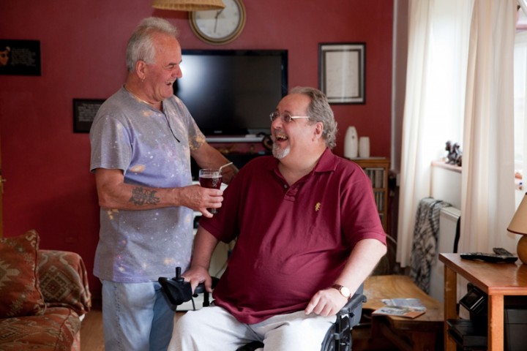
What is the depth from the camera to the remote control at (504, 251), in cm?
270.5
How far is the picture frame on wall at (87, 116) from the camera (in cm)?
492.6
